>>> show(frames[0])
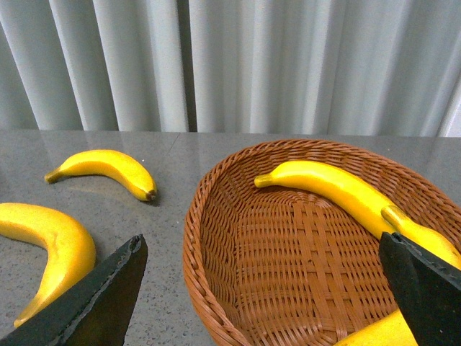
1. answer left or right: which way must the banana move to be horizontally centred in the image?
right
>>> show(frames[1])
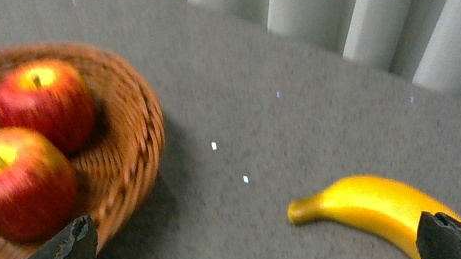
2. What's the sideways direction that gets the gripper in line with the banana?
right
